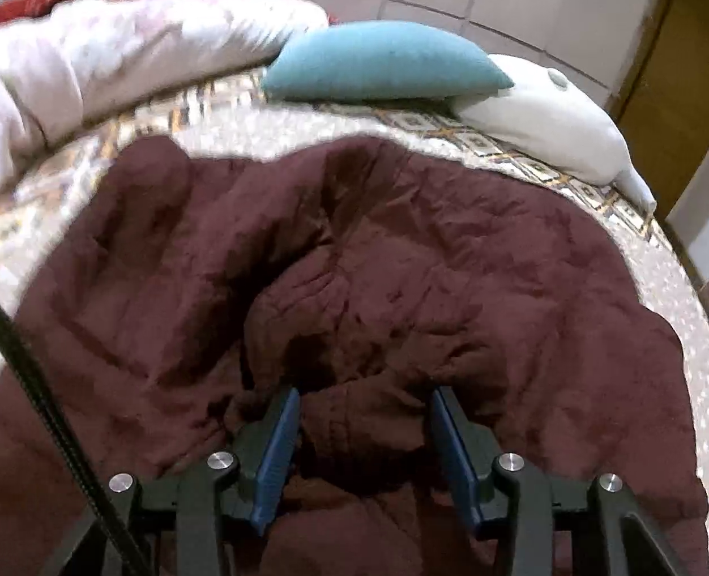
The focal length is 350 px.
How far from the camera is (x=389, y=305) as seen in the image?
15.4cm

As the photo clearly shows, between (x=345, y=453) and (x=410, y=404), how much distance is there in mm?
27

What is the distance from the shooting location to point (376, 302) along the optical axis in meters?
0.154

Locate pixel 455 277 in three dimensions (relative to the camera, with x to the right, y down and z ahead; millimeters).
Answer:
(52, -6, 175)

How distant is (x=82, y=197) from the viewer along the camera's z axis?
27.7 cm

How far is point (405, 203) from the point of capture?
0.648ft

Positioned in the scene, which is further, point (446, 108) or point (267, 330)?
point (446, 108)

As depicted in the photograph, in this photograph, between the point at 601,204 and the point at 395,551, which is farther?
the point at 601,204

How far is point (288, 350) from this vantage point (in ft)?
0.400

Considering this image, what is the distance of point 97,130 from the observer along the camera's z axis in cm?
39.3

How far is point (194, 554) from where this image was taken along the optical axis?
0.043 metres

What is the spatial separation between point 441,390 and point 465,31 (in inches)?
74.75

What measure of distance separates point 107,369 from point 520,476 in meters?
0.177

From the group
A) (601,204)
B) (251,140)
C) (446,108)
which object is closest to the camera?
(251,140)

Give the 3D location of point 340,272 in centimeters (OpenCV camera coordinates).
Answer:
(-0.7, -0.7, 16.0)

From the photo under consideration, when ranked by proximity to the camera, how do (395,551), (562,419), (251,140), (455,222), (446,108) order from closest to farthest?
1. (395,551)
2. (562,419)
3. (455,222)
4. (251,140)
5. (446,108)

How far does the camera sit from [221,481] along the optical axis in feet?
0.215

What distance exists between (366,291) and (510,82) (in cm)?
57.8

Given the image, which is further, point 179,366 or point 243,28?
point 243,28

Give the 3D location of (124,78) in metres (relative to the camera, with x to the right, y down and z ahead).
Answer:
(-0.370, -0.341, 0.391)

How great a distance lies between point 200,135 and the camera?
385 millimetres

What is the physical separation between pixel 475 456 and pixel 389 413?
0.037 meters

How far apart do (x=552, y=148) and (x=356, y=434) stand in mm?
651
